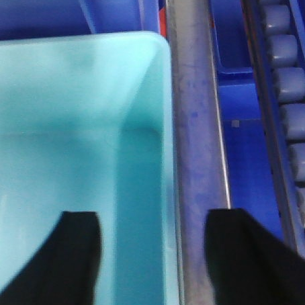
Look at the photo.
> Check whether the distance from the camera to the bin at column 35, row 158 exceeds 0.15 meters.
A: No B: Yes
B
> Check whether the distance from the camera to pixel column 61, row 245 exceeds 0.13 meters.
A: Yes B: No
B
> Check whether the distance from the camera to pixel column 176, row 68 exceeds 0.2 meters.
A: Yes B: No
A
